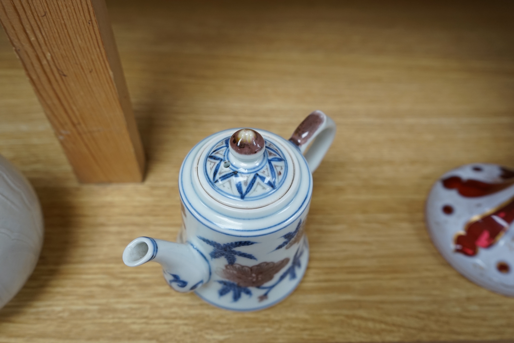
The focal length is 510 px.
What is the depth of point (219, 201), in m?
0.288
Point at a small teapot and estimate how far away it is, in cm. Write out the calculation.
Pixel: (241, 217)
Edges: (190, 291), (317, 110)
Size in pixels = sqrt((317 - 190)^2 + (291 - 110)^2) = 221 px
True size ≈ 13.0 cm
Distance = focal length * true size / size in pixels = 510 * 13.0 / 221 = 30.0 cm
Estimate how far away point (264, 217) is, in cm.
29.0
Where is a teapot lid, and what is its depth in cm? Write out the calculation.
Pixel: (245, 170)
Edges: (196, 169), (294, 171)
Size in pixels = sqrt((294 - 196)^2 + (171 - 169)^2) = 98 px
True size ≈ 5.5 cm
Distance = focal length * true size / size in pixels = 510 * 5.5 / 98 = 28.6 cm
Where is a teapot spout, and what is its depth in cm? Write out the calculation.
Pixel: (171, 260)
Edges: (127, 245), (209, 277)
Size in pixels = sqrt((209 - 127)^2 + (277 - 245)^2) = 88 px
True size ≈ 5.3 cm
Distance = focal length * true size / size in pixels = 510 * 5.3 / 88 = 30.7 cm
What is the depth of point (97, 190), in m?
0.416
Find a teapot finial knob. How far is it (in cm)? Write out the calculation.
Pixel: (246, 144)
Edges: (230, 141), (263, 147)
Size in pixels = sqrt((263 - 230)^2 + (147 - 141)^2) = 34 px
True size ≈ 1.9 cm
Distance = focal length * true size / size in pixels = 510 * 1.9 / 34 = 28.5 cm
